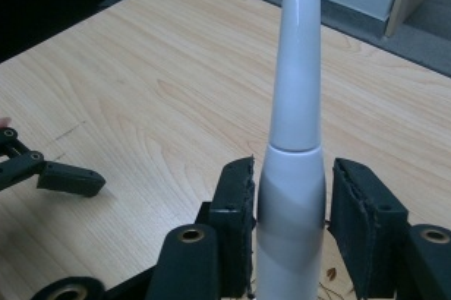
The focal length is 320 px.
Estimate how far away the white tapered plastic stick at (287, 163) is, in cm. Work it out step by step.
Actual size ≈ 1.6 cm
Endpoints: (265, 163), (323, 164)
Size in pixels = √((323 − 265)² + (164 − 163)²) = 58 px
Depth = focal length × actual size ÷ size in pixels = 320 × 1.6 ÷ 58 = 8.8 cm
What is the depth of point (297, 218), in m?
0.088
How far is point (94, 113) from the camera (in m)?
0.297
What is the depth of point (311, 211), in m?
0.088
